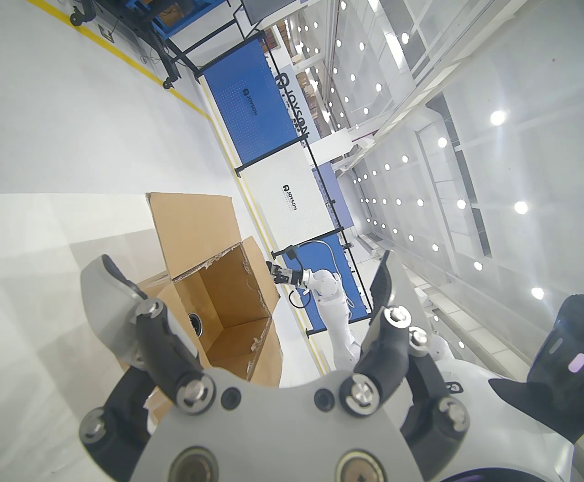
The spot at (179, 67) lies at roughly 2.61 m from the camera.
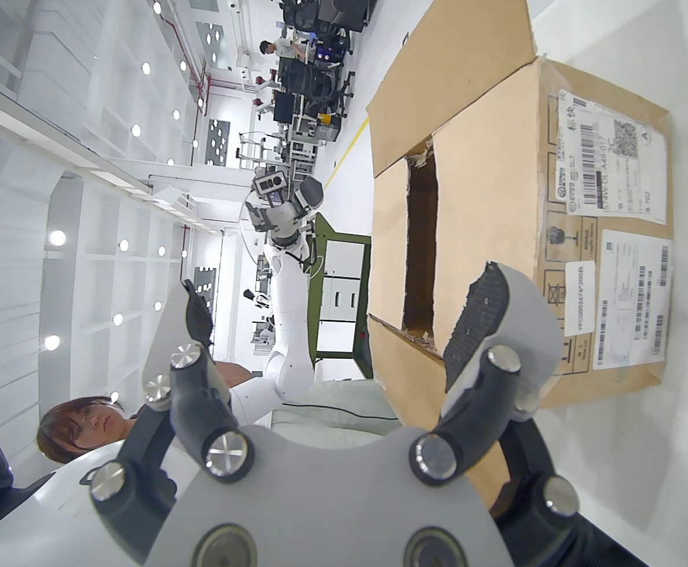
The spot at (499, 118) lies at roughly 0.19 m from the camera.
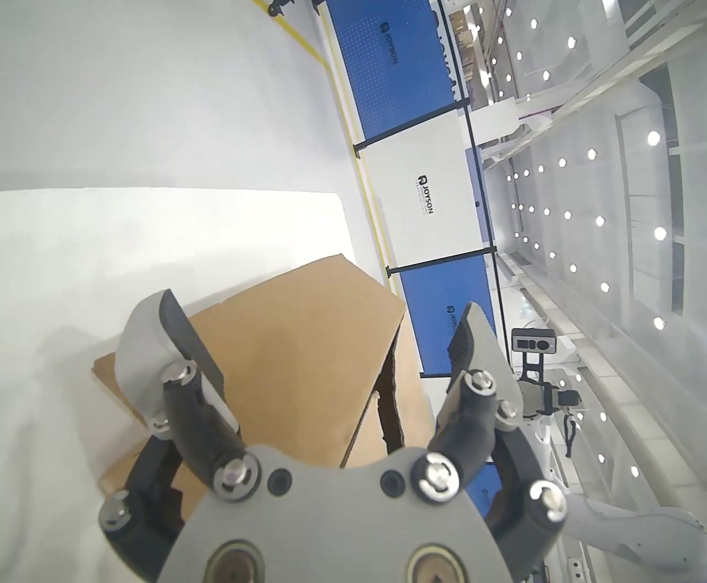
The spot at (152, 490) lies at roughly 0.07 m from the camera.
